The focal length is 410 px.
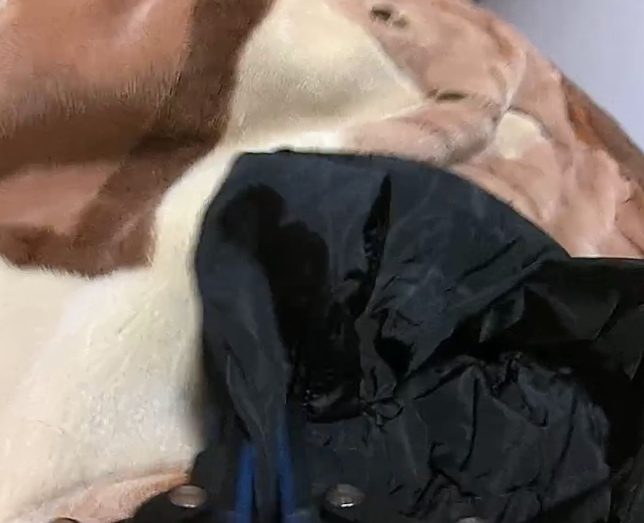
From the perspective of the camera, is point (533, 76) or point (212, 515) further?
point (533, 76)

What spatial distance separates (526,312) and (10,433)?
9.39 inches

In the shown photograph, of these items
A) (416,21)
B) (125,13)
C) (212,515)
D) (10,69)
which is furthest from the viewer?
(416,21)

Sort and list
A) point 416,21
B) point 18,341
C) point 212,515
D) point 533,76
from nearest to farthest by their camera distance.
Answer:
point 212,515 → point 18,341 → point 416,21 → point 533,76

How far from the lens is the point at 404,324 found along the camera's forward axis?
0.178m

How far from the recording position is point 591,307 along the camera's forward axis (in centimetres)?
16.6

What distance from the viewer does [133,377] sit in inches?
5.96

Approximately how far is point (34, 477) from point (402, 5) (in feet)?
1.476

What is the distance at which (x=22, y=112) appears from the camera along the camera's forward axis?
0.611ft

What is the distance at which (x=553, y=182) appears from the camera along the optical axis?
37.1 cm

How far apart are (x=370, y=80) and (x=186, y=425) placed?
0.878ft

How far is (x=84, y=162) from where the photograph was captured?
225mm

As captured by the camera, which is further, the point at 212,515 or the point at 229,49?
the point at 229,49

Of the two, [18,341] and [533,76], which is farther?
[533,76]

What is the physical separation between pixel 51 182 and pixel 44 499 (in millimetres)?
186

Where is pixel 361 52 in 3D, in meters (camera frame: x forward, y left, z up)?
(0.292, -0.035, 0.163)

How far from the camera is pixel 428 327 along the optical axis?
0.585 ft

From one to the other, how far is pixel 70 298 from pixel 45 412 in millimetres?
57

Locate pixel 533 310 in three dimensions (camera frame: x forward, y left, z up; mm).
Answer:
(181, -104, -21)

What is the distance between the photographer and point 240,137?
26.6 cm

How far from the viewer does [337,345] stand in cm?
16.5

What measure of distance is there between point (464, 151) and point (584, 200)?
20.6 cm

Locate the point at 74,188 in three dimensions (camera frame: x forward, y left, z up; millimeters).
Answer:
(217, 149, 49)
